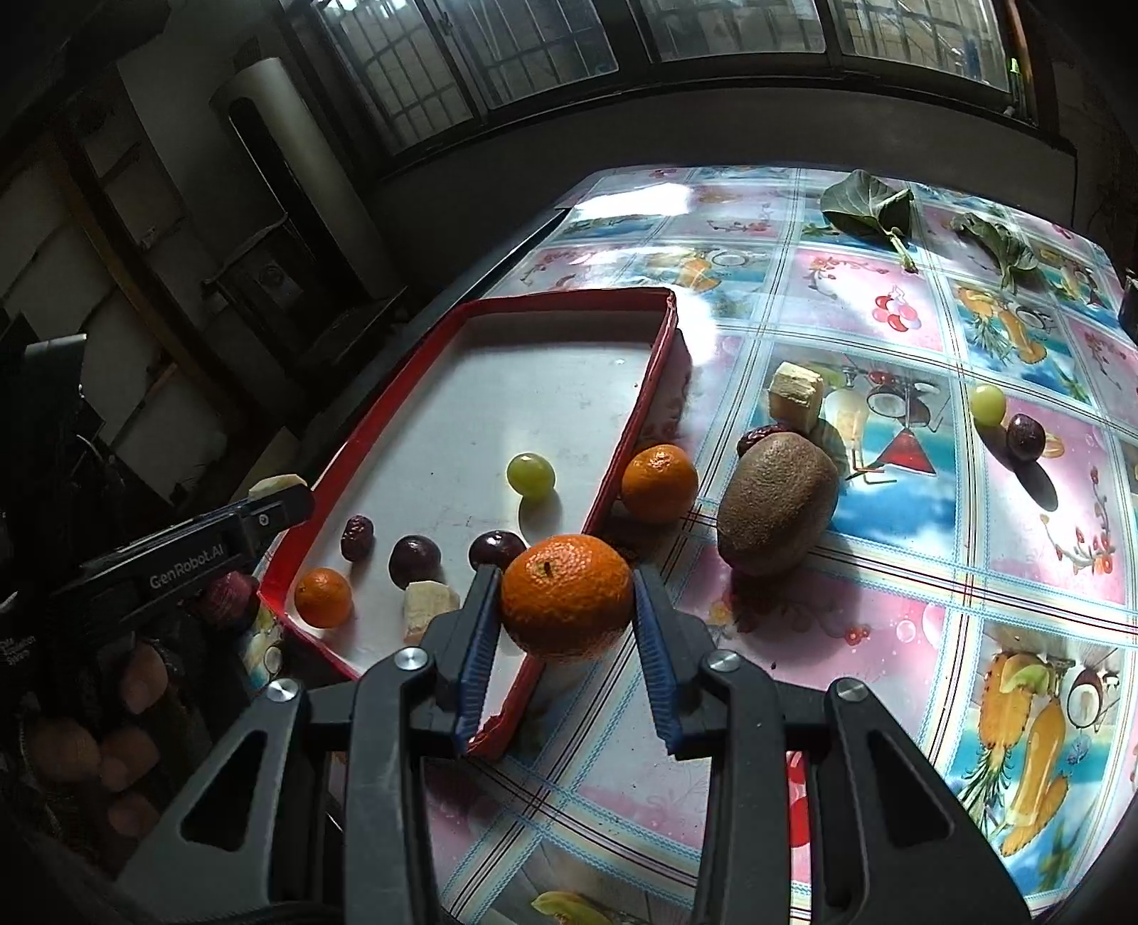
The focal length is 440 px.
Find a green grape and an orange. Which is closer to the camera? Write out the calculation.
Green grape: at (531, 477), depth ~ 22.0 cm
Orange: at (567, 592), depth ~ 10.0 cm
Compare the depths: 10.0 < 22.0
Answer: orange
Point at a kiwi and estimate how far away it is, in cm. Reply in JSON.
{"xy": [780, 499], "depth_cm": 14.9}
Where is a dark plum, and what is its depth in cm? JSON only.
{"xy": [417, 560], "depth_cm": 20.6}
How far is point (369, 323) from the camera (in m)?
1.264
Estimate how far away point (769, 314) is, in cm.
26.6
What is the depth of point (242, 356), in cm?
136.3
